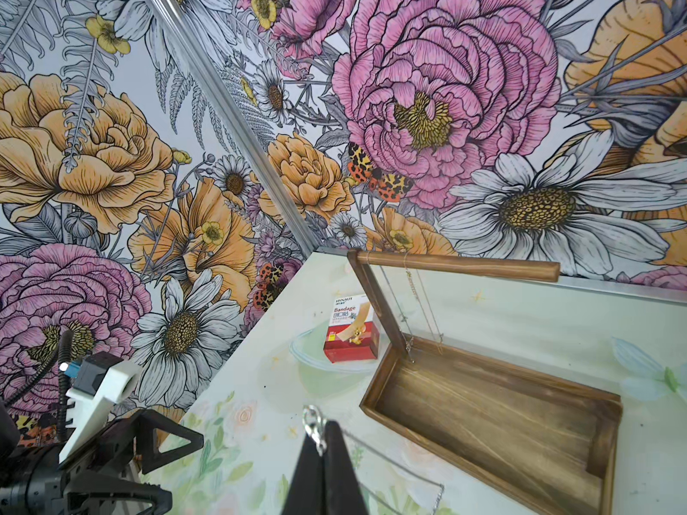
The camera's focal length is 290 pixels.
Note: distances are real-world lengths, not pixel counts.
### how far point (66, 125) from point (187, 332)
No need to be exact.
approx 481mm

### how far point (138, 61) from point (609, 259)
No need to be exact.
approx 948mm

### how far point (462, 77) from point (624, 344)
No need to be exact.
approx 419mm

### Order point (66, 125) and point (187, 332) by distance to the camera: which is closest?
The nearer one is point (66, 125).

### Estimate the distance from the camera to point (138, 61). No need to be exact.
It's roughly 595mm from the lens.

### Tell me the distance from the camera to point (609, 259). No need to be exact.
It's about 493mm away.

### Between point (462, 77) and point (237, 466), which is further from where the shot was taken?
My answer is point (237, 466).

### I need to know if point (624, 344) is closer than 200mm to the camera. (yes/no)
no

